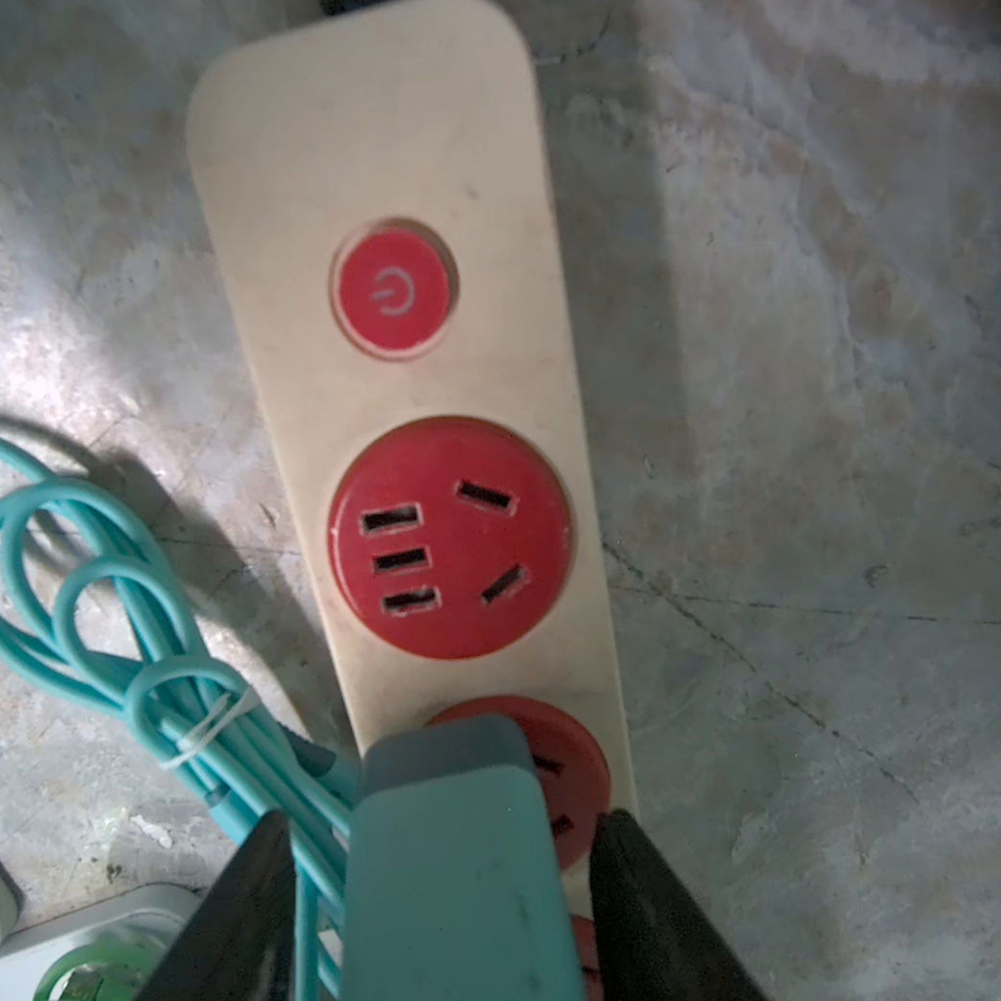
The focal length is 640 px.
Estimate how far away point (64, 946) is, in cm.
15.9
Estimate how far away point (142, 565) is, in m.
0.118
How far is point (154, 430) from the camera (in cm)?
12.5
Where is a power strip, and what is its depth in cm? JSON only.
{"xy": [366, 128], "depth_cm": 8.3}
